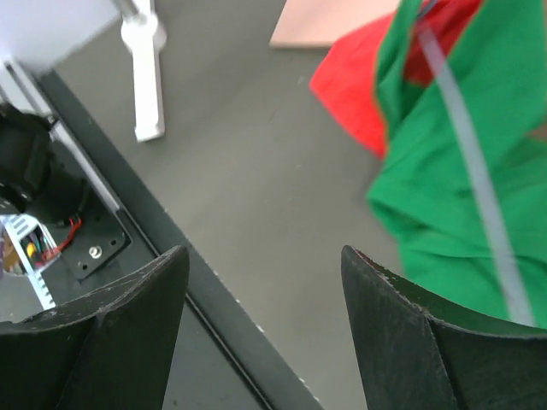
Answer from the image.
Looking down from my wrist, is the green cloth @ 461,222 off to my left? Answer in JSON.
=> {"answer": false}
Along the approach vector, what's the offset from the TCP to the green cloth @ 461,222? (Unit: cm) No need to be exact. Answer in JSON.
=> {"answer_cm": 9}
